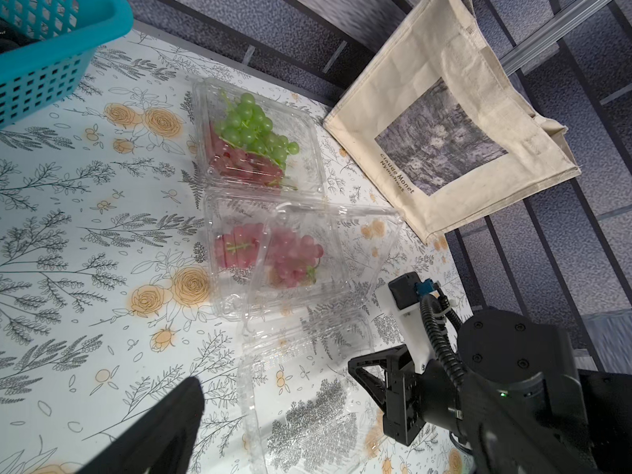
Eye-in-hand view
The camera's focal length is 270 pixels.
Comparing how far the point at (243, 446) and the point at (504, 373) are from the camera, the nearer is the point at (504, 373).
The point at (222, 43) lies at a distance from the point at (178, 447) of about 52.6 cm.
The point at (222, 43) is at a depth of 44.9 cm.
The estimated depth of the point at (178, 447) from the camera is 8.3 cm.
The distance from the point at (136, 207) to the point at (243, 446) is 25.6 cm.
